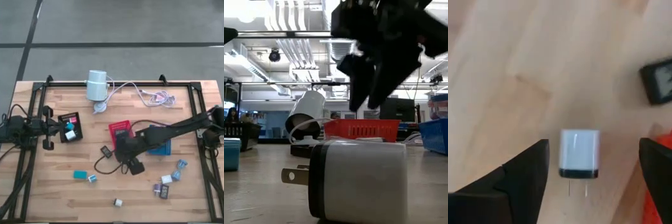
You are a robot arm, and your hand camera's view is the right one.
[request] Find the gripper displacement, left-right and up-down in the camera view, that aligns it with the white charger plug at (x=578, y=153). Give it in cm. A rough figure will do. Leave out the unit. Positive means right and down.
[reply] -1, +2
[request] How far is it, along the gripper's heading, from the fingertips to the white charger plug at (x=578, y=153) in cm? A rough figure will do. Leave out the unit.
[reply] 3
